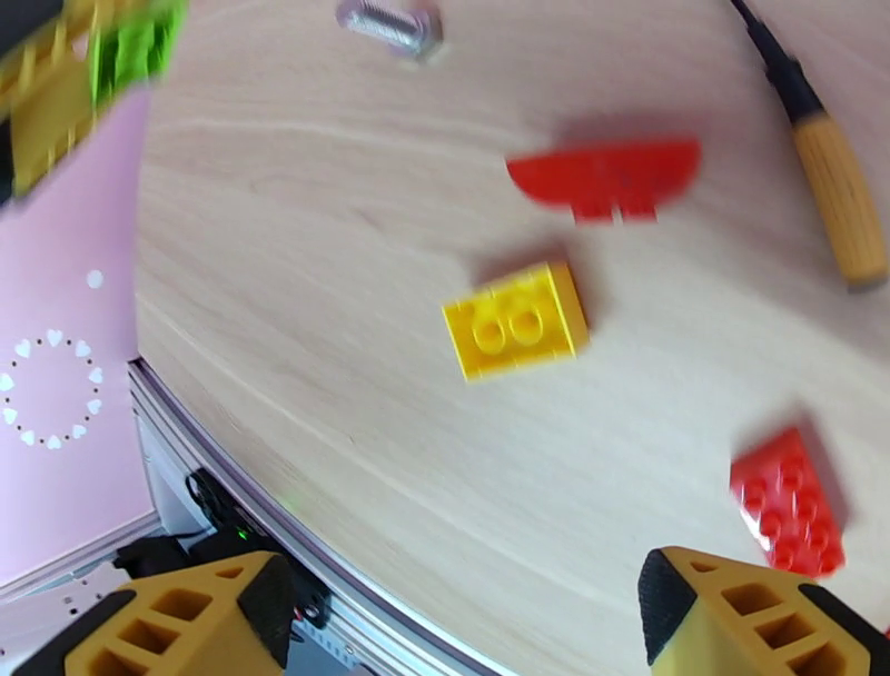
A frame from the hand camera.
i need the depth for the studded red brick
Answer in centimetres.
Maybe 12.6 cm.

At which pixel can you see a yellow brick, and how far away, in centimetres?
(517, 322), 16.8 cm

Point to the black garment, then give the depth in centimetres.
The camera can't see the black garment from here.

